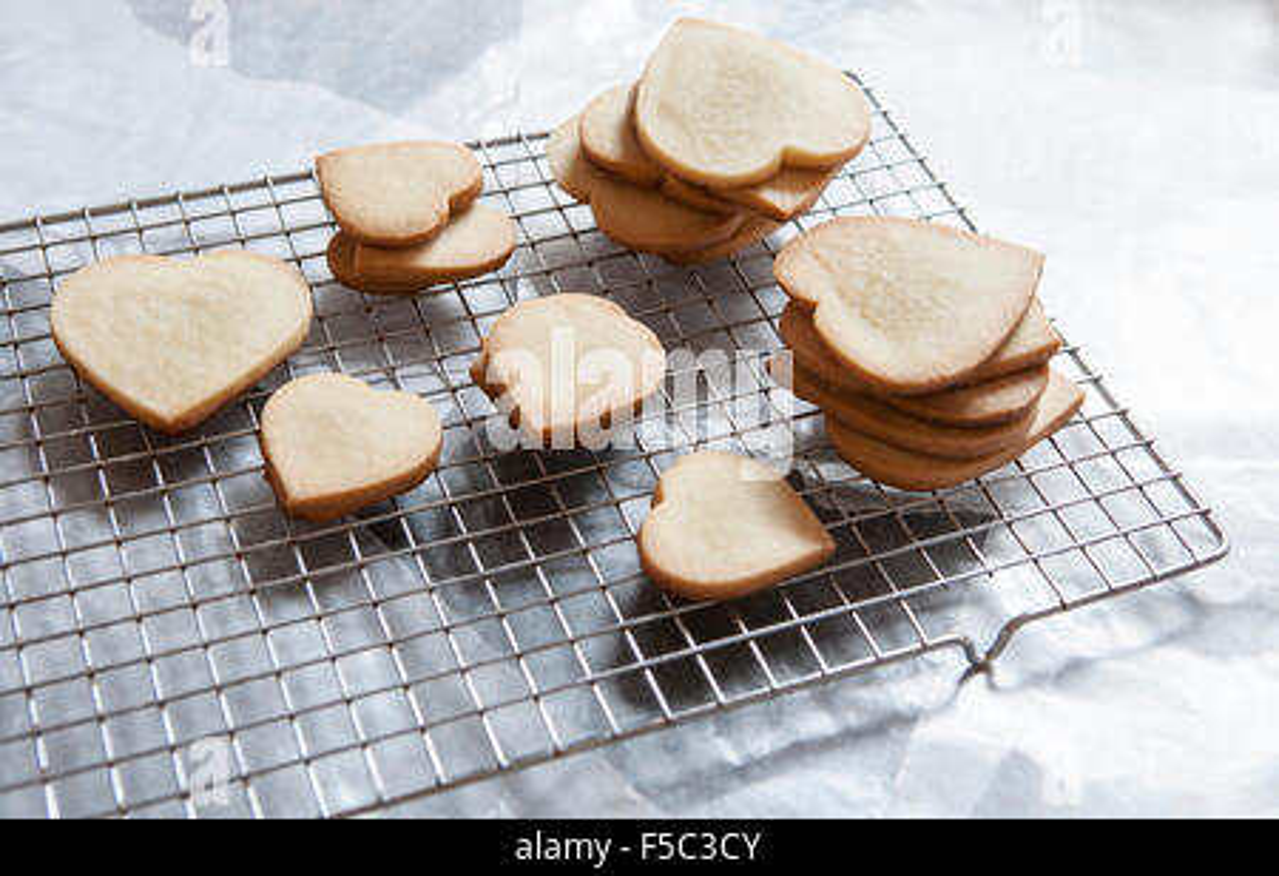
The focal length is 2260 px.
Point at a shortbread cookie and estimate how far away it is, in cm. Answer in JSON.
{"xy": [910, 297], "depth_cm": 59.5}
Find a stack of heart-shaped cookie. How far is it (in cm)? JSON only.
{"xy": [711, 143], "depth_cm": 62.8}
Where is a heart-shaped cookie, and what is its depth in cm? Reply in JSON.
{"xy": [936, 405], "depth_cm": 57.9}
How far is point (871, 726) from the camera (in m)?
0.564
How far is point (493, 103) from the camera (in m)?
0.752
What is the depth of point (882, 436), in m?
0.588
